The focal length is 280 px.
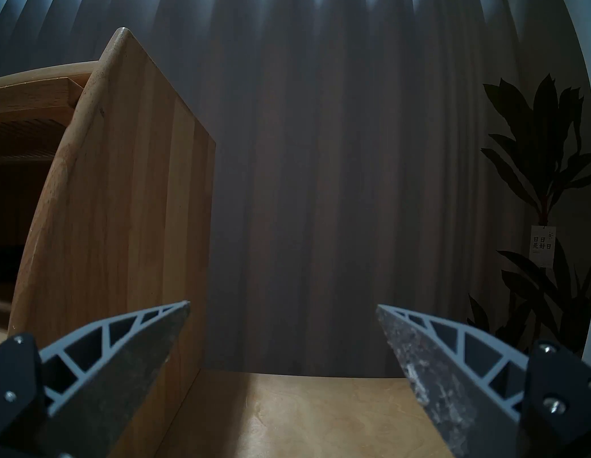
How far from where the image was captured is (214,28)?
39.10 inches

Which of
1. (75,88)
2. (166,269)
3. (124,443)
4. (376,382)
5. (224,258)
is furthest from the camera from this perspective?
(224,258)

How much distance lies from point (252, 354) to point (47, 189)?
0.964 meters

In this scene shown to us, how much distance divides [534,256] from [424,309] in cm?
42.3

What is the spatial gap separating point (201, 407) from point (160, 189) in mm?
301

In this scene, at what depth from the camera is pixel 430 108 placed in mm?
1016

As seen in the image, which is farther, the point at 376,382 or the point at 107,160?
the point at 376,382

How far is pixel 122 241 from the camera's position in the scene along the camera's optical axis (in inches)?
7.56

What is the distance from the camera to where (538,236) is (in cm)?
70.7

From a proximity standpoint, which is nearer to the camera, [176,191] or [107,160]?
[107,160]

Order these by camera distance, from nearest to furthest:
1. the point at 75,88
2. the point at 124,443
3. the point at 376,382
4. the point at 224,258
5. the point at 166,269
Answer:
1. the point at 75,88
2. the point at 124,443
3. the point at 166,269
4. the point at 376,382
5. the point at 224,258

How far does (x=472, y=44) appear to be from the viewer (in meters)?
1.032

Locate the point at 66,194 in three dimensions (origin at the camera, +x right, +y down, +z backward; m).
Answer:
(-0.125, -0.019, -0.134)

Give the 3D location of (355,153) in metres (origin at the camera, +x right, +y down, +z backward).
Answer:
(0.220, -0.274, -0.999)

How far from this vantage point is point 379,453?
28.9 centimetres

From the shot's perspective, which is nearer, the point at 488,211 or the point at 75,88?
the point at 75,88

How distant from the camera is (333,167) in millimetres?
992

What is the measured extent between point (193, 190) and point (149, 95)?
0.134m

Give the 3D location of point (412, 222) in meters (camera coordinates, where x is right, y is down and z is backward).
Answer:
(0.430, -0.024, -1.008)

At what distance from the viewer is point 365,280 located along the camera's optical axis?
3.265ft

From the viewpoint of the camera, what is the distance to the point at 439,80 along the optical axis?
101.6cm

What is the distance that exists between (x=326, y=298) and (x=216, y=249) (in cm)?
42.9

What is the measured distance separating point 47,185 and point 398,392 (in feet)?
1.651
